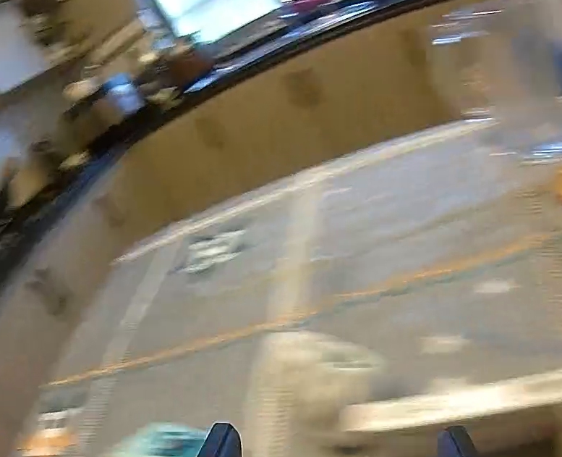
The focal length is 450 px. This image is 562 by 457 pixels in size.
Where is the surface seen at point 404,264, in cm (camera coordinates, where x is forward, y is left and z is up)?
(33.3, -9.5, -2.7)

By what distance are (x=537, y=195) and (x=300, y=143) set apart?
1.328 m

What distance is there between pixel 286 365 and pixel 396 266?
0.141m

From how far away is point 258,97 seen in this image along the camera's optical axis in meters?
1.547

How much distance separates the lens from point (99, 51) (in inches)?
80.69

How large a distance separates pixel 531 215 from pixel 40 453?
0.512m

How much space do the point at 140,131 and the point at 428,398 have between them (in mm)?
1748

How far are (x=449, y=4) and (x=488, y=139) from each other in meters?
1.072

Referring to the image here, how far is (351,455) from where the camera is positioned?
219mm

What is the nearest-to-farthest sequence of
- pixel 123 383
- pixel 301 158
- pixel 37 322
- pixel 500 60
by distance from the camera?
pixel 500 60 < pixel 123 383 < pixel 37 322 < pixel 301 158

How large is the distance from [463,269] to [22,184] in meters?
1.996

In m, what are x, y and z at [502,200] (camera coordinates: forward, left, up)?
(0.339, -0.183, 0.029)

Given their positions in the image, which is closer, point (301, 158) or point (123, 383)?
point (123, 383)

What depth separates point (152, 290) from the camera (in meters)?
0.519

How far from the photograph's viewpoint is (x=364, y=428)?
0.177m

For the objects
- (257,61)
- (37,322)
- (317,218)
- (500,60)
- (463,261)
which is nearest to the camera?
(463,261)

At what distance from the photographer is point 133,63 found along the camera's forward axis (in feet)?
6.789

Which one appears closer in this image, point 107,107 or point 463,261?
point 463,261

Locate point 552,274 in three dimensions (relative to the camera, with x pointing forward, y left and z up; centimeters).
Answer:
(25.0, -17.7, -2.4)

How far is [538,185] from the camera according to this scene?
0.332m

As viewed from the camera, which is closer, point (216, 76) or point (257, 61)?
point (257, 61)

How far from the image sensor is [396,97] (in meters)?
1.442

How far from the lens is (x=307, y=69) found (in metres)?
1.461
